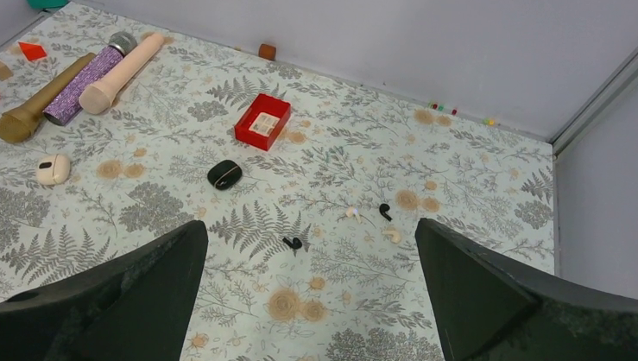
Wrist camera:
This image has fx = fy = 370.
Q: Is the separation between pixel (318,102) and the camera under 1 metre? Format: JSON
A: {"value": true}
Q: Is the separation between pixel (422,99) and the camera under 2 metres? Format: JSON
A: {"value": true}
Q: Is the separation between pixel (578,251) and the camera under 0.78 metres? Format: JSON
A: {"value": true}
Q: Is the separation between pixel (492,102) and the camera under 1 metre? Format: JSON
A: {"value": true}
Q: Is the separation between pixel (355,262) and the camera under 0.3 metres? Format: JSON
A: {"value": false}
